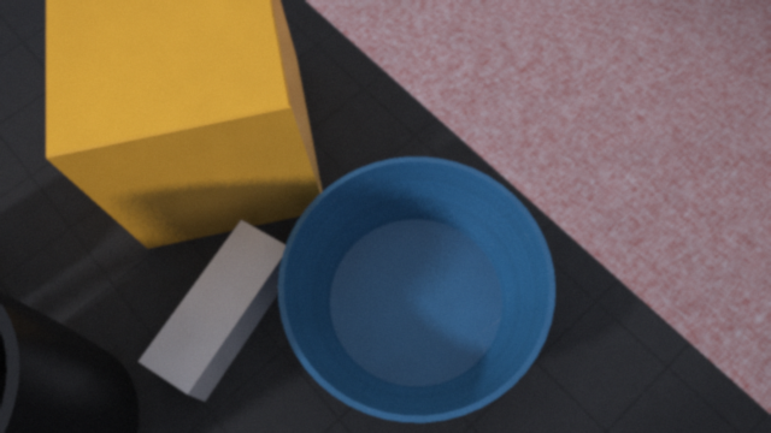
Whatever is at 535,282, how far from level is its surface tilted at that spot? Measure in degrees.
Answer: 64°
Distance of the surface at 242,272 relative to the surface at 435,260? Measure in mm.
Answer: 83 mm
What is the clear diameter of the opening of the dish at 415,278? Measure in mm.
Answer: 103 mm
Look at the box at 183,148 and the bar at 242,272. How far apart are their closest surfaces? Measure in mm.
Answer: 6 mm
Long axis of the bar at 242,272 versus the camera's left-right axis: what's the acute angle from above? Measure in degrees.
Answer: 59°
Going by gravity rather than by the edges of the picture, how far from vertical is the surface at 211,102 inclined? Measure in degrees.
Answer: 90°
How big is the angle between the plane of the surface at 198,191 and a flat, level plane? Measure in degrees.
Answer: 90°
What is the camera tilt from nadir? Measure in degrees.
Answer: 23°
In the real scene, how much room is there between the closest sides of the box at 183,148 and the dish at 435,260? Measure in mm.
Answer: 6 mm
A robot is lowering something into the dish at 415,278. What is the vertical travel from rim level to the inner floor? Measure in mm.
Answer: 28 mm
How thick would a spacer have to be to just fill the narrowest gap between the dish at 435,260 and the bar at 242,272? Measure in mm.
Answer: 6 mm
